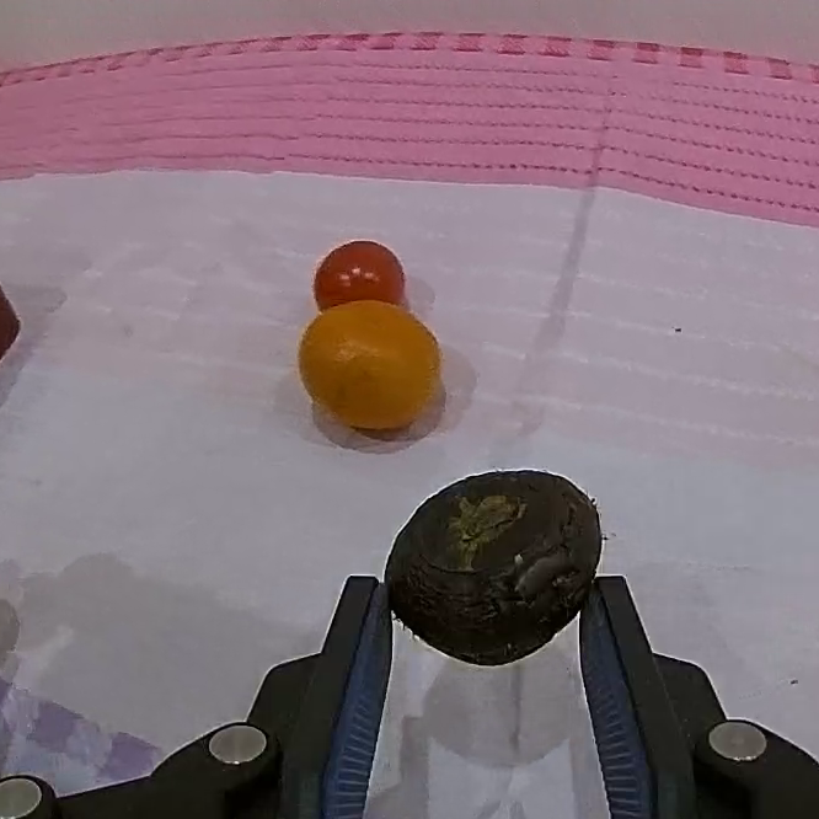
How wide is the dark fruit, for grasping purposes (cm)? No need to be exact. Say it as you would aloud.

Three centimetres.

